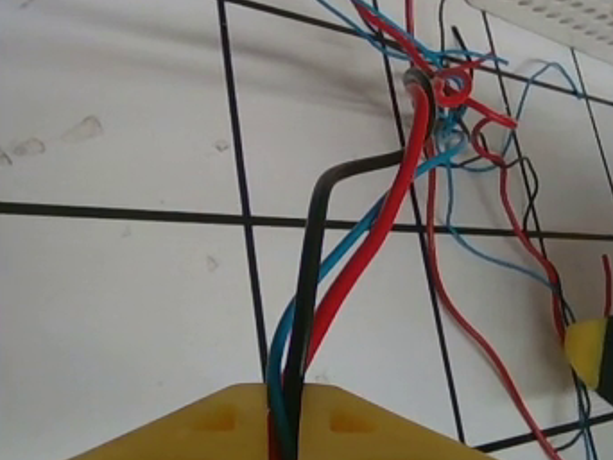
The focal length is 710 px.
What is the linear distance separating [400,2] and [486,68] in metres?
0.072

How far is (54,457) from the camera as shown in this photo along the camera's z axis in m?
0.208

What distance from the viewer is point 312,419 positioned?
0.271ft

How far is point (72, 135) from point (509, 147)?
10.28 inches

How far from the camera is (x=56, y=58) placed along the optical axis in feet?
0.782

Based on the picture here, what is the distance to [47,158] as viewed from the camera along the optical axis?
8.97 inches

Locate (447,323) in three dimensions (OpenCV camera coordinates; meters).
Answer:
(0.064, 0.042, 0.333)

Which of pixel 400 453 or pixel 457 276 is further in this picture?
pixel 457 276

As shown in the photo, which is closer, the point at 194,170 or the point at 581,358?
the point at 194,170

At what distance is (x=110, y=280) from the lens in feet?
0.761

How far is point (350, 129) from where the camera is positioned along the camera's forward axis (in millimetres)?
326

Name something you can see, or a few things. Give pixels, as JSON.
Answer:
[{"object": "knot", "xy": [441, 90]}]

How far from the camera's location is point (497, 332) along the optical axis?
0.355m

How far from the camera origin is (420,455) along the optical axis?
0.076 m

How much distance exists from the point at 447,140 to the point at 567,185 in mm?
115

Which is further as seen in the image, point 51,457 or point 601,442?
point 601,442

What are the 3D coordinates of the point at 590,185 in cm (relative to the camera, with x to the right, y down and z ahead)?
(18.0, -2.9, 45.8)
